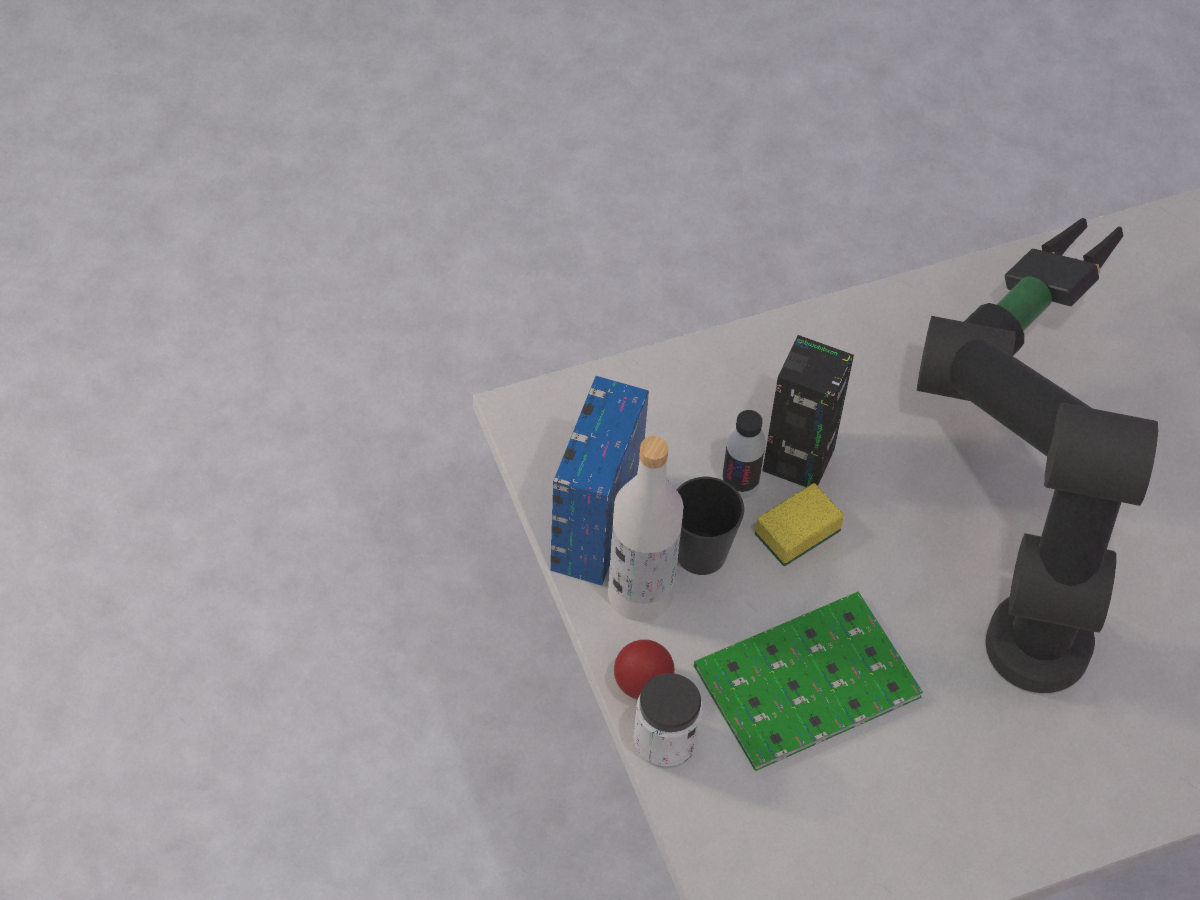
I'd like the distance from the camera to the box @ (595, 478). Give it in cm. ~265 cm.
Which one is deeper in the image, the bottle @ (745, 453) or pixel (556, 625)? Pixel (556, 625).
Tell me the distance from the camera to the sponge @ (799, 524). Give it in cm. ~281 cm.
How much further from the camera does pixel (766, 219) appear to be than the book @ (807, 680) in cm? ~118 cm.
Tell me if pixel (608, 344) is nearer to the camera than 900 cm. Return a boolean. True
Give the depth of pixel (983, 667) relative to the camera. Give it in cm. ~275 cm.
